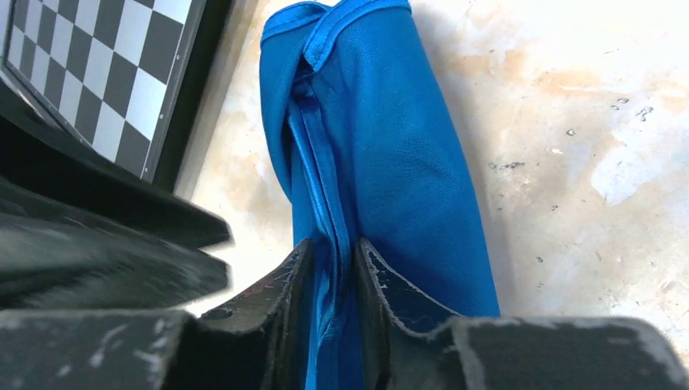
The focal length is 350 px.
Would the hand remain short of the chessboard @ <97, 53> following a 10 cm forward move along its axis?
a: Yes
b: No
a: Yes
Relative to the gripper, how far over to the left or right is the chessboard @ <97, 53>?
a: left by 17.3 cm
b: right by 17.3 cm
a: left by 17.3 cm
